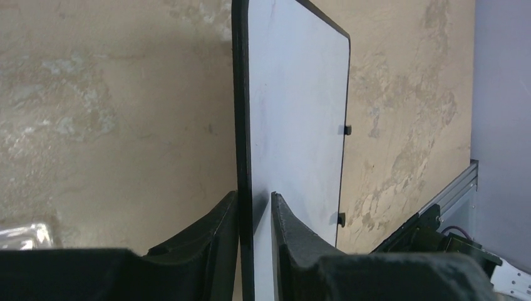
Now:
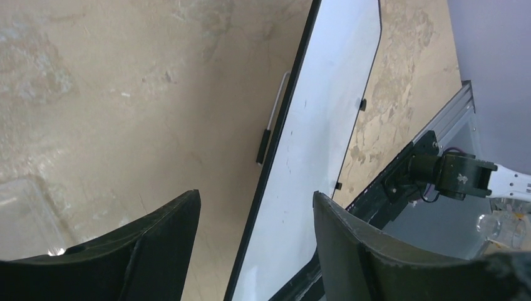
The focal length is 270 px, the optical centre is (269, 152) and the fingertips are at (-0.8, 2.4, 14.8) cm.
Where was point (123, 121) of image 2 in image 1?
[155, 168]
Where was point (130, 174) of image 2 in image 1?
[150, 223]
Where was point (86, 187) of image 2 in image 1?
[100, 232]
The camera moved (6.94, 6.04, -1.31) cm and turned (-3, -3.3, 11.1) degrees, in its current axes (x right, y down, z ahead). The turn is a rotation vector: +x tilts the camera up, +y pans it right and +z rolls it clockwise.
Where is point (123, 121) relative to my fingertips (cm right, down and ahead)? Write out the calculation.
Same point in image 1: (155, 168)
Lens distortion: small
Corrected for the turn = (155, 168) rotated by (3, 3.3, -11.1) degrees = (177, 173)
Shift in x = 177 - 123 = 54 px
Pixels from centre = 177 - 269 = -92 px
Depth = (focal length * move right - pixels from centre * move ahead) / shift = (270 * 6.94 - (-92) * (-1.31)) / 54 = (1873.8 - 120.52) / 54 = 1753.28 / 54 = 32.5 cm
Right of the camera ≈ -17.9 cm
Down from the camera ≈ -3.8 cm
Offset = (right, down, depth) - fingertips = (-17.9, -3.8, 32.5) - (-0.8, 2.4, 14.8) = (-17.1, -6.2, 17.7) cm
Would closing now pinch that exact spot? no
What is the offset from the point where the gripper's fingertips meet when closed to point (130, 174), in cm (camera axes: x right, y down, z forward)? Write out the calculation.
Same point in image 1: (150, 223)
Lens distortion: small
Corrected for the turn = (150, 223) rotated by (3, 3.3, -11.1) degrees = (183, 226)
Shift in x = 183 - 130 = 53 px
Pixels from centre = 183 - 269 = -86 px
Depth = (focal length * move right - pixels from centre * move ahead) / shift = (270 * 6.94 - (-86) * (-1.31)) / 53 = (1873.8 - 112.66) / 53 = 1761.14 / 53 = 33.2 cm
Right of the camera ≈ -17.3 cm
Down from the camera ≈ 2.6 cm
Offset = (right, down, depth) - fingertips = (-17.3, 2.6, 33.2) - (-0.8, 2.4, 14.8) = (-16.5, 0.2, 18.4) cm
Would closing now pinch that exact spot? no
